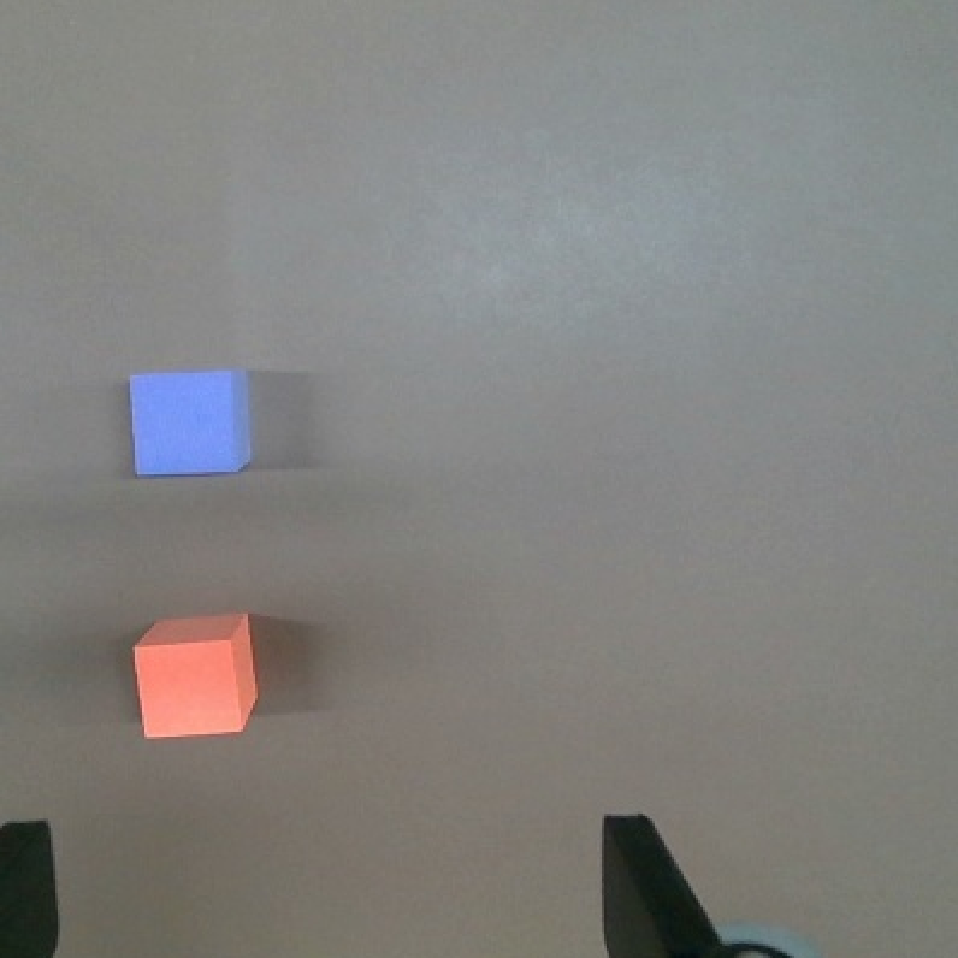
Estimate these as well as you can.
[request] Treating the picture as a map oriented with south at the top, which is further south: the blue block at x=188, y=412 or the orange block at x=196, y=665?
[reply] The blue block.
[request] If a grasp were aimed at the exact centre of this view, on which side of the gripper would the orange block at x=196, y=665 be, left or right?
[reply] Left.
